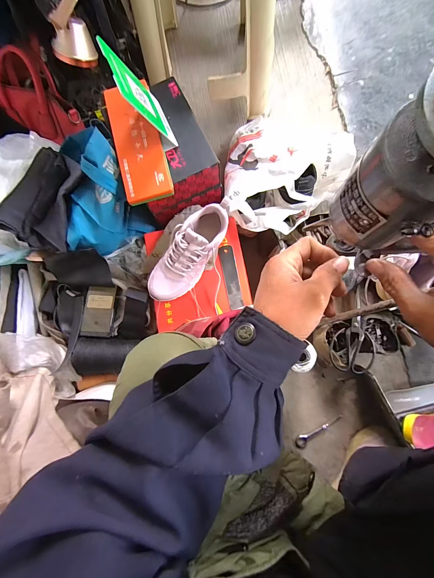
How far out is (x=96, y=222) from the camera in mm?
502

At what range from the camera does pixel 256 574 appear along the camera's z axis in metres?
0.25

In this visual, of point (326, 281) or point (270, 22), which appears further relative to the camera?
point (270, 22)

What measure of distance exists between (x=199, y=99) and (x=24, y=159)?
0.47 m

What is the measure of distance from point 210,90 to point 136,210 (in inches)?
13.20

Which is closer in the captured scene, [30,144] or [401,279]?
[401,279]

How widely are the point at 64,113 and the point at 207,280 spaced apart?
50.7 cm

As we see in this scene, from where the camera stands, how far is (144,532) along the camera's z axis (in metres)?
0.20

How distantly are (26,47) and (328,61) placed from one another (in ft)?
2.38

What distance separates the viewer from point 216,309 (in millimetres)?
572

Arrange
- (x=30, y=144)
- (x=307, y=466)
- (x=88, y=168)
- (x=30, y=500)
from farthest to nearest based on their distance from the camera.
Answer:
(x=30, y=144) → (x=88, y=168) → (x=307, y=466) → (x=30, y=500)

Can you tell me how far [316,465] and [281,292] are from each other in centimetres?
58.4

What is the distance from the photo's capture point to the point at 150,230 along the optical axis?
61.6 cm

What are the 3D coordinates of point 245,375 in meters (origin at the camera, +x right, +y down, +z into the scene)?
(0.025, 0.075, 0.226)

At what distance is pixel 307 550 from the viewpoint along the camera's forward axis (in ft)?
1.11

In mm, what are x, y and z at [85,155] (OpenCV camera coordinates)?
(-232, -236, 465)

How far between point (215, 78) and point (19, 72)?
17.06 inches

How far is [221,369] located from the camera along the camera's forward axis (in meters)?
0.22

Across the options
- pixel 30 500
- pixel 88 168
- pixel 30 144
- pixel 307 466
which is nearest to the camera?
pixel 30 500

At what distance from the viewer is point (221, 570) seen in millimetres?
258

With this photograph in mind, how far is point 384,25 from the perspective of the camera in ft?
2.33

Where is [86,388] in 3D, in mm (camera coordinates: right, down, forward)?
(-285, 218, 575)

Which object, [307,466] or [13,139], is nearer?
[307,466]
